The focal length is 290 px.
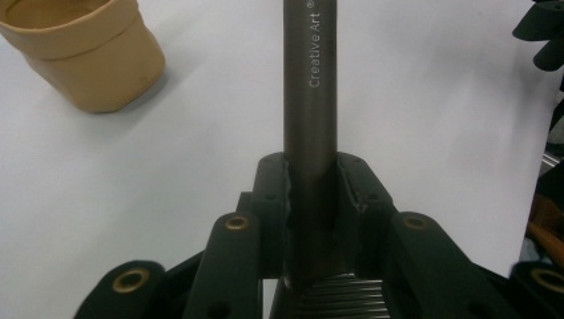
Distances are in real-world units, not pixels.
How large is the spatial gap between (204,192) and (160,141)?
0.174ft

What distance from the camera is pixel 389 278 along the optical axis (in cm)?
7.1

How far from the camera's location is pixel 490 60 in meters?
0.316

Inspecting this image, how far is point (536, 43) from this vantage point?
0.345 m

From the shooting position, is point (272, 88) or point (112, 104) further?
point (272, 88)

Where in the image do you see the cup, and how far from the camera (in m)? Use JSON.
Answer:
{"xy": [85, 53], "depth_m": 0.171}

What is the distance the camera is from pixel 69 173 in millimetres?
195

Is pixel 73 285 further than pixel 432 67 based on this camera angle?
No

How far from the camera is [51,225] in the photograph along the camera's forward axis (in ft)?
0.586

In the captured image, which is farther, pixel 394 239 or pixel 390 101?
pixel 390 101

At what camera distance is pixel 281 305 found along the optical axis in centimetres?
8.3

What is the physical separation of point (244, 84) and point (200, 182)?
0.319 feet

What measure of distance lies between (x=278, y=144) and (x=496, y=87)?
24.5 cm

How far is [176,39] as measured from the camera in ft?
0.865

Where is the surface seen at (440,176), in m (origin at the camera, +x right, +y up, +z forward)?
(0.132, -0.014, 0.237)

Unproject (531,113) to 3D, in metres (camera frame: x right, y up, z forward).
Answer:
(0.252, 0.046, 0.287)

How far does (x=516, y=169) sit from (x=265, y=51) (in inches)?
9.85

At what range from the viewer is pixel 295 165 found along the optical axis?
8.2 centimetres
